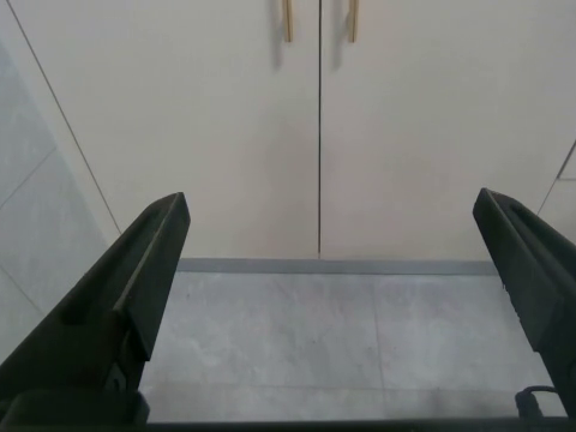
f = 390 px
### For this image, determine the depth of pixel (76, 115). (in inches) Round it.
24 in

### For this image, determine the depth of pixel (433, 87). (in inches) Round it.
22 in

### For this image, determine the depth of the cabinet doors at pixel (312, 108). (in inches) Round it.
23 in

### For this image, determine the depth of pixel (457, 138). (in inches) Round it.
24 in

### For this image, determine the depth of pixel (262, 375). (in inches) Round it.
29 in

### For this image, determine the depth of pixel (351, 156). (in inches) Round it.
25 in

